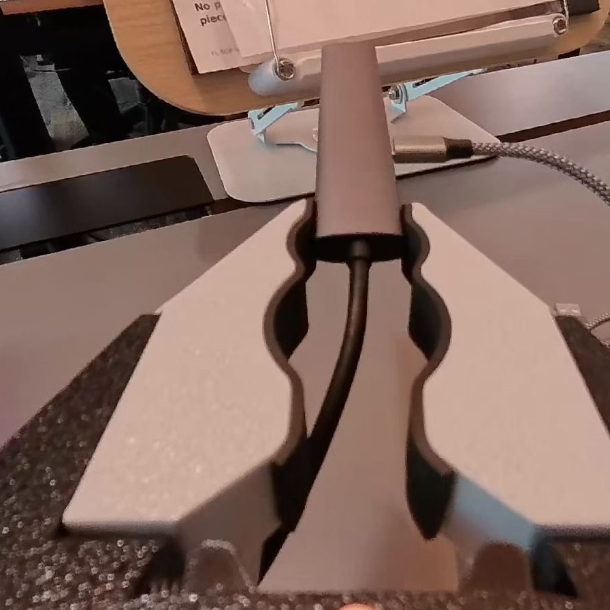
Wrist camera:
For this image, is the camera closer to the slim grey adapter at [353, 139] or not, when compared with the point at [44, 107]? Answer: Yep.
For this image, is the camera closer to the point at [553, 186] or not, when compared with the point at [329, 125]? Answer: Nope.
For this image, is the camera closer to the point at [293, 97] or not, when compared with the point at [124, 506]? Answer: Nope.
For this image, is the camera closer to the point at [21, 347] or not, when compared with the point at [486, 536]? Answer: Nope.
